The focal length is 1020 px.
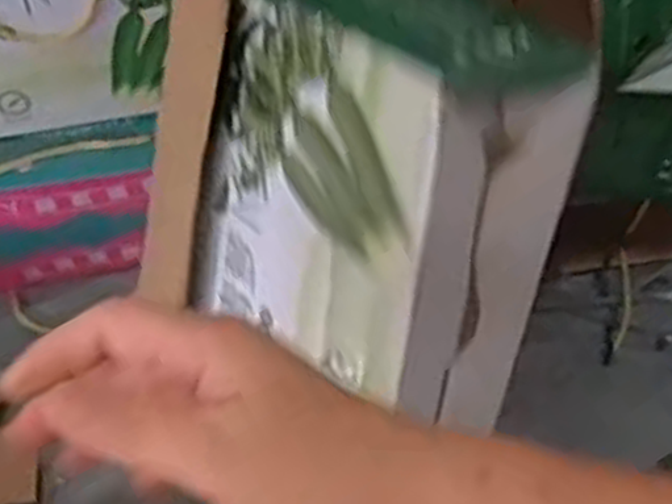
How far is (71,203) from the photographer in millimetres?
899

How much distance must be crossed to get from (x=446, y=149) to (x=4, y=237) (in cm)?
50.3

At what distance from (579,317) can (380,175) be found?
474 millimetres

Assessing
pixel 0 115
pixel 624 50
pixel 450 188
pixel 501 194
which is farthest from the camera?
pixel 0 115

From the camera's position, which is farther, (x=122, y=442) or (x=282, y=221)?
(x=282, y=221)

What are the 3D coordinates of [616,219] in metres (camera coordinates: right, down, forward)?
(0.283, -0.033, 1.013)

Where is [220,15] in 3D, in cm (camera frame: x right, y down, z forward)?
(-7.6, -15.6, 67.4)

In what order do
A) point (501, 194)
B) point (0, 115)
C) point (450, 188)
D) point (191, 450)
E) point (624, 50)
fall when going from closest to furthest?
1. point (191, 450)
2. point (450, 188)
3. point (501, 194)
4. point (624, 50)
5. point (0, 115)

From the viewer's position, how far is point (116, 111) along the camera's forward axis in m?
0.906

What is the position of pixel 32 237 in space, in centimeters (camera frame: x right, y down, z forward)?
(-26.8, -1.3, 91.3)

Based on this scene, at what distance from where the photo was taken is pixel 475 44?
23.20 inches

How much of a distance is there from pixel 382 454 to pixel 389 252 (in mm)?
302

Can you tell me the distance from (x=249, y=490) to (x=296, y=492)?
14mm

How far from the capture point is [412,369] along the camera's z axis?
0.617m

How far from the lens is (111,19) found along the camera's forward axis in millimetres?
834

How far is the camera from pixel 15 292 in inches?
38.05

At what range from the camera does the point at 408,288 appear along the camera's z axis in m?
0.594

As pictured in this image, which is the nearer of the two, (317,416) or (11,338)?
(317,416)

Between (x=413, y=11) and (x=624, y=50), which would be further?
(x=624, y=50)

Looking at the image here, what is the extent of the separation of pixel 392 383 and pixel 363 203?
113 mm

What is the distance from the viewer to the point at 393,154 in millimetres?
574

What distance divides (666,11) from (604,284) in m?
0.382

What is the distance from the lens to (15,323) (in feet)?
3.042
